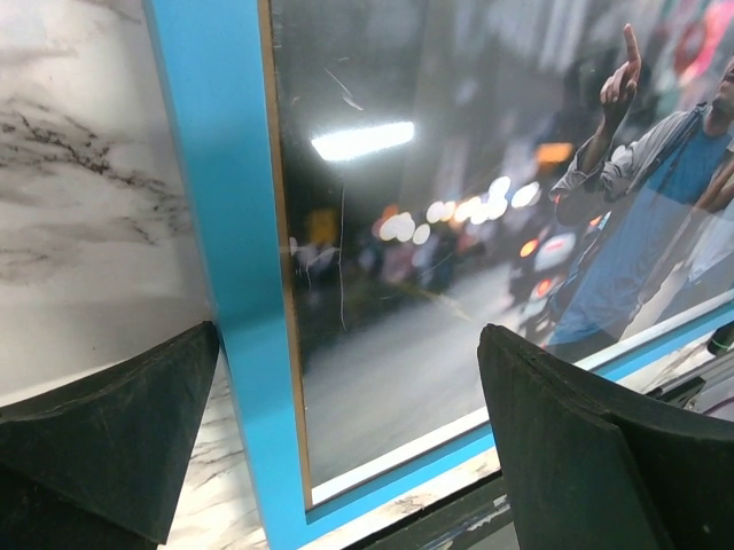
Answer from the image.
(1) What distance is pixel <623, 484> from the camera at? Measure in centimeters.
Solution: roughly 6.7 cm
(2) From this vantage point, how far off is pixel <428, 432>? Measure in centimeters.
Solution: roughly 25.8 cm
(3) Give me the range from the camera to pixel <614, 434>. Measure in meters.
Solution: roughly 0.069 m
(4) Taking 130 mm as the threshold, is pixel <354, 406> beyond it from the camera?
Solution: yep
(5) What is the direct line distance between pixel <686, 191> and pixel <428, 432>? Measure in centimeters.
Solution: roughly 19.4 cm
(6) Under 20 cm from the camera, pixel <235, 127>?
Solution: yep
